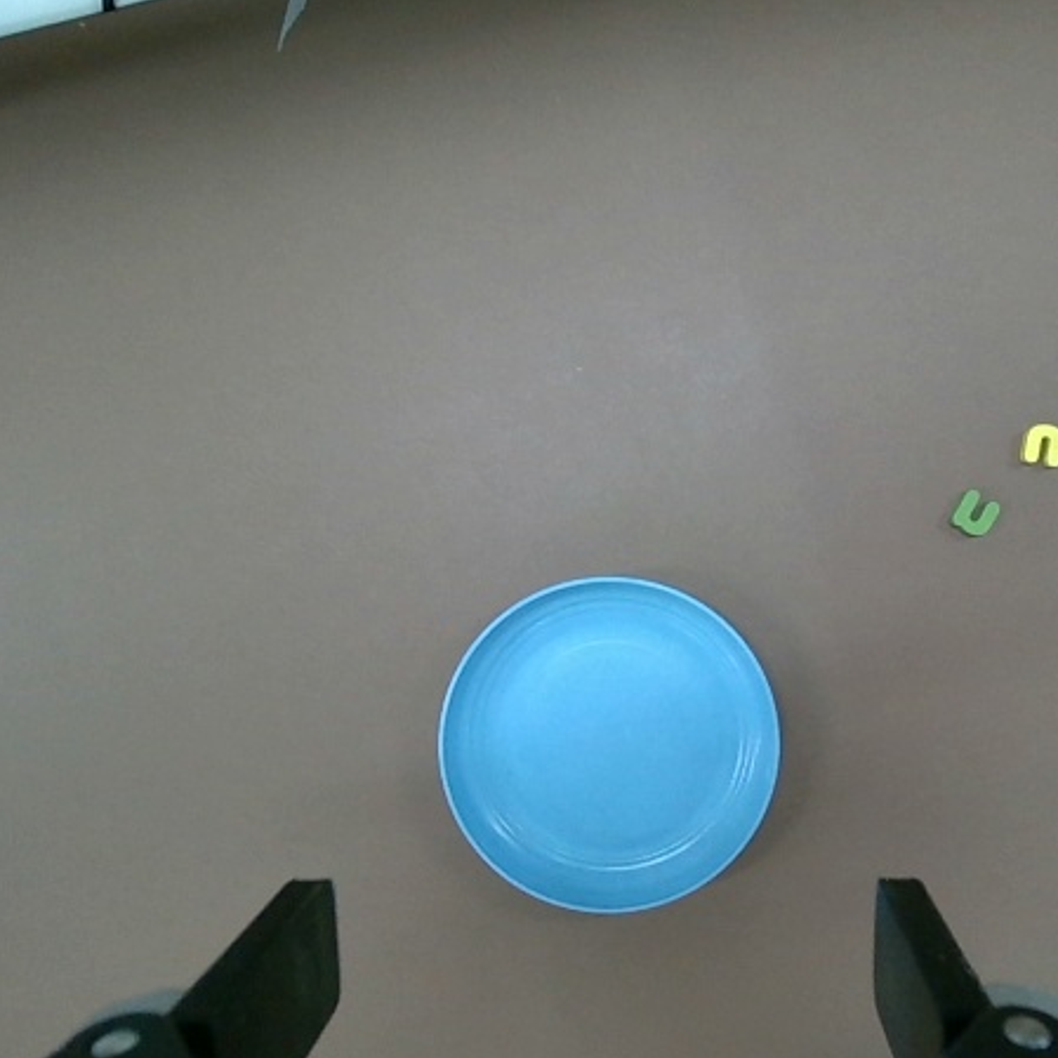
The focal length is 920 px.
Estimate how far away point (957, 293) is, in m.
0.549
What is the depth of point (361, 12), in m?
0.537
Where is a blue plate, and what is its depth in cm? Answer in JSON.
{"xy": [609, 729], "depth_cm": 55.0}
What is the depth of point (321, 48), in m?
0.537
